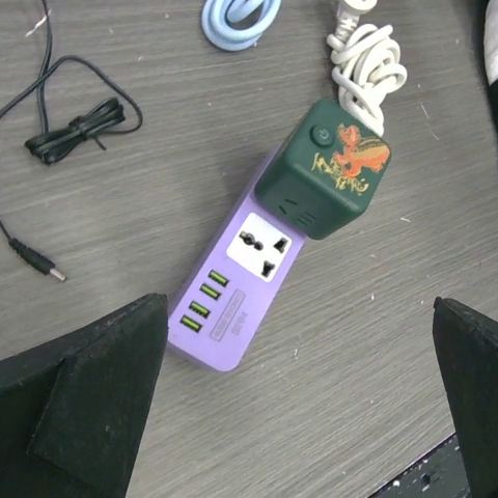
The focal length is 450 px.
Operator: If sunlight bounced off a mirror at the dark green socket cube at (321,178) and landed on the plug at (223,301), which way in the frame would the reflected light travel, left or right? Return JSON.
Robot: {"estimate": "left"}
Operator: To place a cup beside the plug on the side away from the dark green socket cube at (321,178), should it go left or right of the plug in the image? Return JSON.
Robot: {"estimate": "left"}
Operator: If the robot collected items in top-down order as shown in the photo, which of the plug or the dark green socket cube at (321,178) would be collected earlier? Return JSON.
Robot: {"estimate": "the dark green socket cube"}
